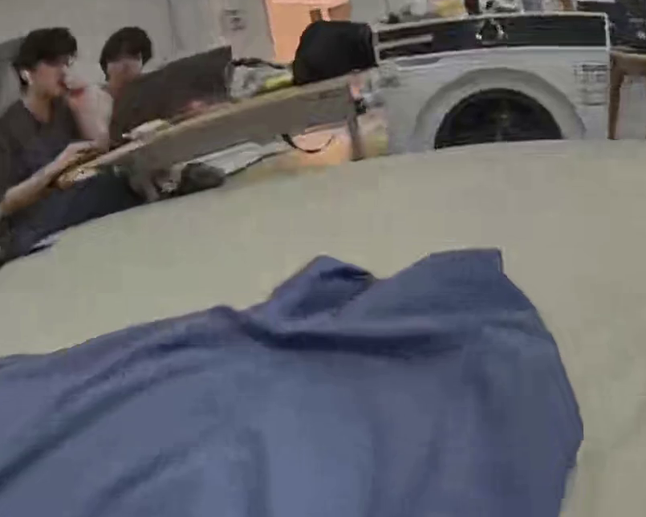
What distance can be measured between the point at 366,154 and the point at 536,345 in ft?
3.93

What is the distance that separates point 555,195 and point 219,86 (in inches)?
54.37

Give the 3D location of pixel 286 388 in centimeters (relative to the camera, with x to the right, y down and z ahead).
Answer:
(-2.7, 8.6, 30.4)

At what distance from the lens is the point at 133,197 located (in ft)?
5.34

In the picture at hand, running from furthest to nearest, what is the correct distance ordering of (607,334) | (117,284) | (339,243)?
(117,284), (339,243), (607,334)

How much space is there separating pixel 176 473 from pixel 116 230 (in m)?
0.91

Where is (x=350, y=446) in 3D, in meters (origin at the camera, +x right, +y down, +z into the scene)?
(0.013, 0.103, 0.238)

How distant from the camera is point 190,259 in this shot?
65.9cm

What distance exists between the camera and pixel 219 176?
184.8 centimetres

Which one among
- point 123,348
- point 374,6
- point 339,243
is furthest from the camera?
point 374,6

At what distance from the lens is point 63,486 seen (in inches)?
11.49

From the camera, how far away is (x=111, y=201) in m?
1.54

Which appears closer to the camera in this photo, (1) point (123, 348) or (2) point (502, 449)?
(2) point (502, 449)

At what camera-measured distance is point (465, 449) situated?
20.4cm

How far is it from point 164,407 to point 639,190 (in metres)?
0.61

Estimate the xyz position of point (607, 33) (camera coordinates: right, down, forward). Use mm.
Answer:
(635, -620, 932)

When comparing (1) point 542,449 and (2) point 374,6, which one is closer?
(1) point 542,449

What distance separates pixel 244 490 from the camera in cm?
23.4

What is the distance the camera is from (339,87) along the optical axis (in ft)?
3.59

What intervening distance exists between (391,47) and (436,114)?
0.22 meters

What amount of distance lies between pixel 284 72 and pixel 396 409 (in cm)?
131.1

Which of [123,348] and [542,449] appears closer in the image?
[542,449]

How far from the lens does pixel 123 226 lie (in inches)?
42.21
